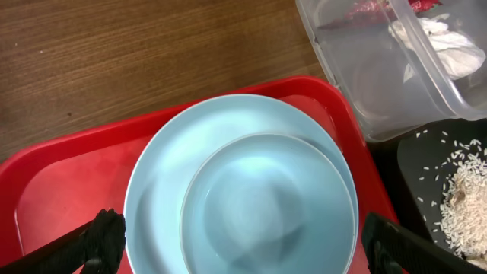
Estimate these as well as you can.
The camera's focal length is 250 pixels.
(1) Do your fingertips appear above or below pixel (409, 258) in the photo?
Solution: Above.
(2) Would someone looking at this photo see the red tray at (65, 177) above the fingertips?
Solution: Yes.
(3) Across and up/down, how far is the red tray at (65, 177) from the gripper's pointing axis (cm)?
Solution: 13.4 cm left and 3.5 cm down.
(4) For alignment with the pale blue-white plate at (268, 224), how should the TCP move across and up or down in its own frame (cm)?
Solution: 2.1 cm right and 8.4 cm down.
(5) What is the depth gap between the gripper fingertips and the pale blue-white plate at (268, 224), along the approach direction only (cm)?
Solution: 8.2 cm.
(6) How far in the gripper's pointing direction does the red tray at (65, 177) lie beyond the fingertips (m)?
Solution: 0.080 m.
